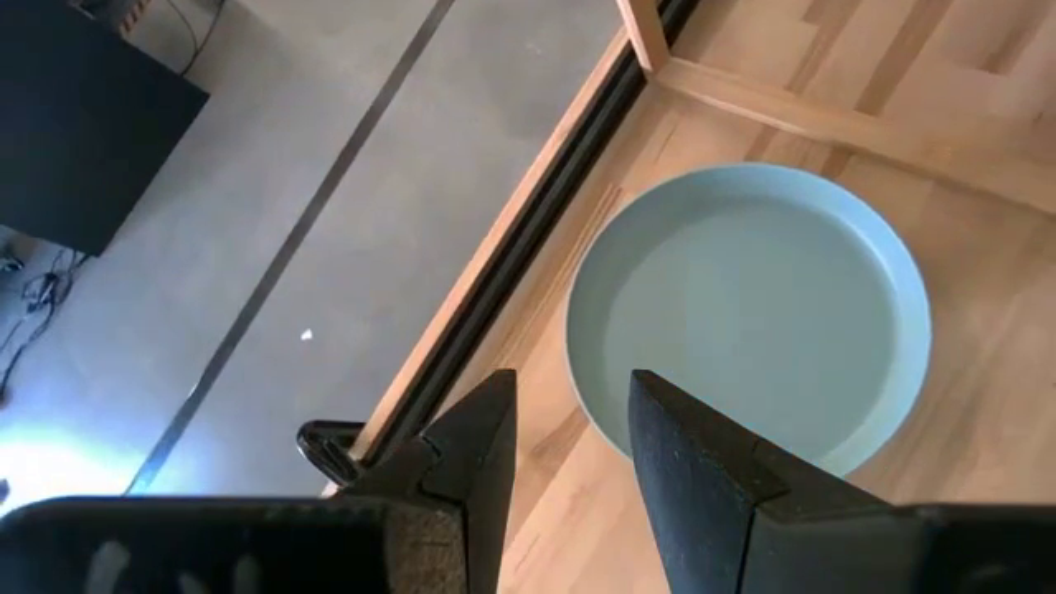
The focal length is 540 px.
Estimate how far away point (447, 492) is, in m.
0.060
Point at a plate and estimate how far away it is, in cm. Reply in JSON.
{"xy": [749, 294], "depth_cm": 30.5}
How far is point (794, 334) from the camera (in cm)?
29.0
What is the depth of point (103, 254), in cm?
231.5
